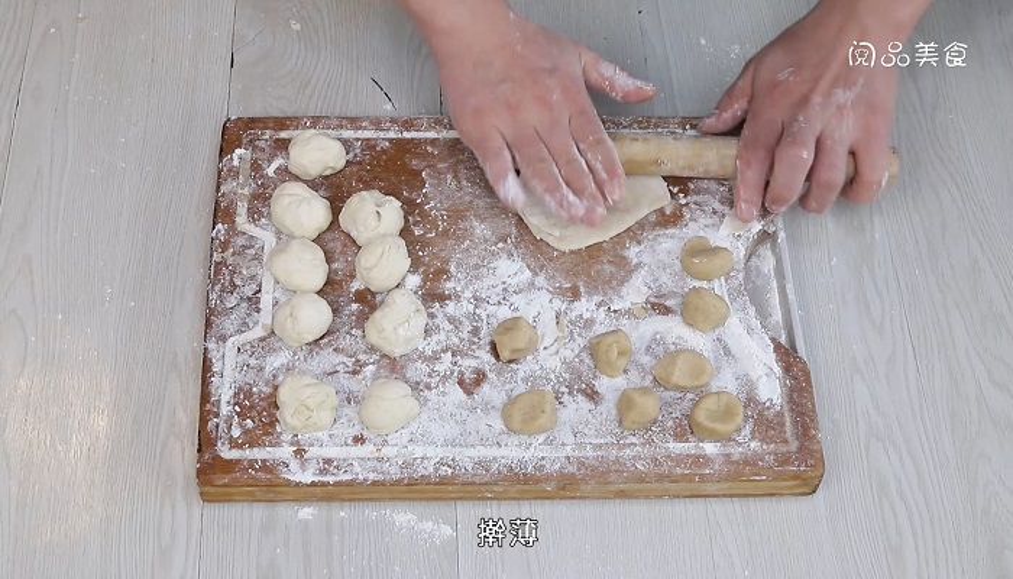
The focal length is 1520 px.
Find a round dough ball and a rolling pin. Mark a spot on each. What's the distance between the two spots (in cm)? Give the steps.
Round dough ball: at (397, 323), depth ~ 97.2 cm
Rolling pin: at (699, 157), depth ~ 102.9 cm
Gap across the image ~ 22.9 cm
Depth gap = 102.9 - 97.2 = 5.7 cm
Total distance = sqrt(gap across the image**2 + depth gap**2) = sqrt(22.9**2 + 5.7**2) = 23.6 cm
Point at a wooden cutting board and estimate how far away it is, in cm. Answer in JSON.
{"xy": [458, 339], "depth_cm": 99.3}
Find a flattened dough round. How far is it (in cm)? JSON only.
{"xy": [614, 217], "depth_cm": 102.6}
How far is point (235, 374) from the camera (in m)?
0.980
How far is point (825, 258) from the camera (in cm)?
108.0
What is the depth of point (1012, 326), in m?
1.059
